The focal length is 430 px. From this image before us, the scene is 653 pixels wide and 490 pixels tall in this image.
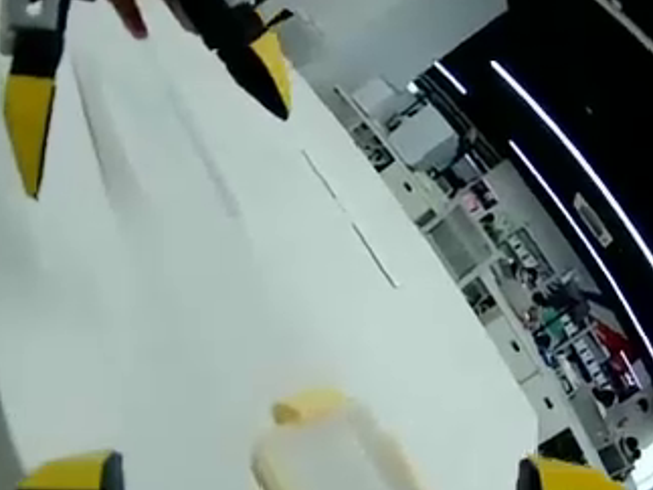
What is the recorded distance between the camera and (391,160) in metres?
2.899

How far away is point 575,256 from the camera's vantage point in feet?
14.383

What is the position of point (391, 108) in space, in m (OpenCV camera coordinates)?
(0.473, -1.001, 2.982)

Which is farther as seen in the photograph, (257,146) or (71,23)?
(257,146)

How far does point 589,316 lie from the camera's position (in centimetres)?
428.0

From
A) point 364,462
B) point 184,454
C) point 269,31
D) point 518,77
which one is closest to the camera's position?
point 184,454

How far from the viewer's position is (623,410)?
4.050 m

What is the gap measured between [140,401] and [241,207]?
25.0cm

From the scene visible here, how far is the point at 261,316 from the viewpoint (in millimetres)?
307

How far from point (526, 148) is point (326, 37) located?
283.2 centimetres

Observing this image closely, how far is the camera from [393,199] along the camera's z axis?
1247mm

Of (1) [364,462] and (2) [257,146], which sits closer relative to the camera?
(1) [364,462]

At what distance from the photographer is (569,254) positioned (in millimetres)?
4419

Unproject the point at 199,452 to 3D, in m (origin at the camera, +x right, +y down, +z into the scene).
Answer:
(-0.062, 0.100, 0.183)

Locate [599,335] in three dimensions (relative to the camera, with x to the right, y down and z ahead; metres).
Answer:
(3.248, 1.002, 4.221)

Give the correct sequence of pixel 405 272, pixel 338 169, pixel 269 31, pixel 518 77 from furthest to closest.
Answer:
pixel 518 77
pixel 338 169
pixel 405 272
pixel 269 31

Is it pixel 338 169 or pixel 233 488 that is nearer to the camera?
pixel 233 488

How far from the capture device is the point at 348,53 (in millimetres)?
3012

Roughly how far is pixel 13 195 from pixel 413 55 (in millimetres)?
3711

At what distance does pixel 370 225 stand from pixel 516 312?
100.98 inches

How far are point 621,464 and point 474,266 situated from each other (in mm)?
3129

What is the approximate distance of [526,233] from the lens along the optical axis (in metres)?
4.619

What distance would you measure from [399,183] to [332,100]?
3.171 feet
